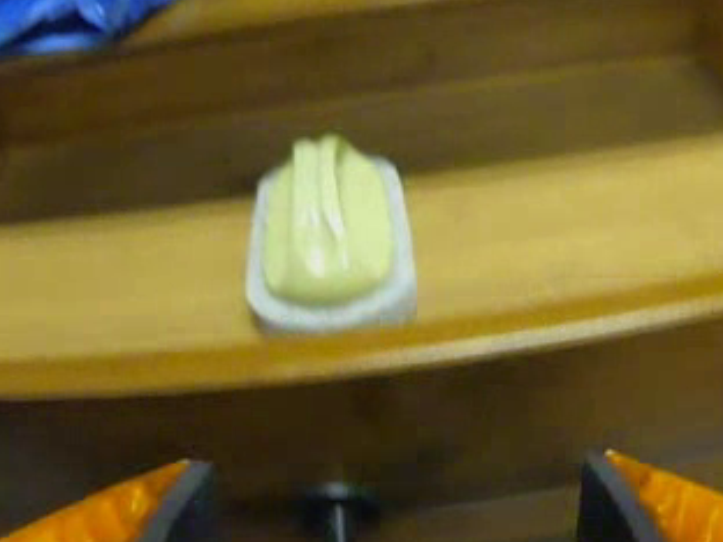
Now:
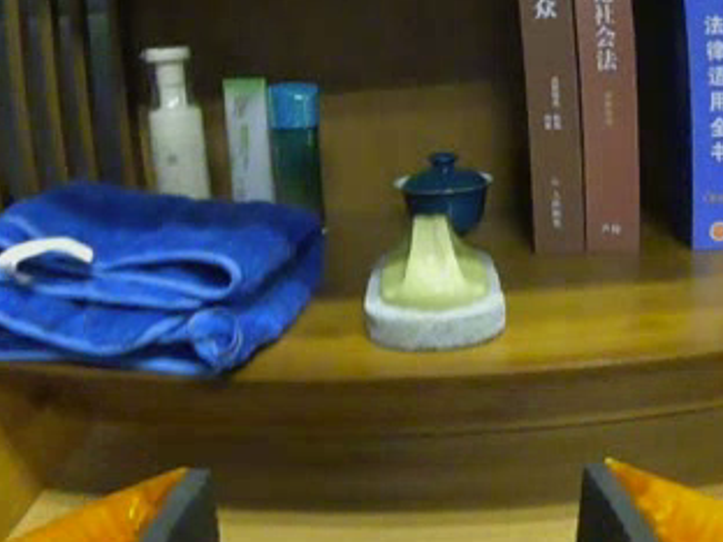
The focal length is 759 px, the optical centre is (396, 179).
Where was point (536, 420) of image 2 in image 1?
[456, 83]
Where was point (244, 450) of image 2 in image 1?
[161, 145]
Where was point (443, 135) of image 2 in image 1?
out of view
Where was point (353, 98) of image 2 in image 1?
out of view
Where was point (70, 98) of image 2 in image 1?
out of view
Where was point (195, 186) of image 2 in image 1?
out of view
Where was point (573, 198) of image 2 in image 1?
out of view
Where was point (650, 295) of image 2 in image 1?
out of view
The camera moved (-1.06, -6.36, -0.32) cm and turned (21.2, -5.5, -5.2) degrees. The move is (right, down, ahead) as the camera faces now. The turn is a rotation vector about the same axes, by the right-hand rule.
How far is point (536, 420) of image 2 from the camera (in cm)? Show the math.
In image 1: (456, 83)
Lens distortion: too large to triangulate
Depth ≈ 46.9 cm
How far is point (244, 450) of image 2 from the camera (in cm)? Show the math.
In image 1: (161, 145)
Lens distortion: too large to triangulate
Depth ≈ 46.7 cm
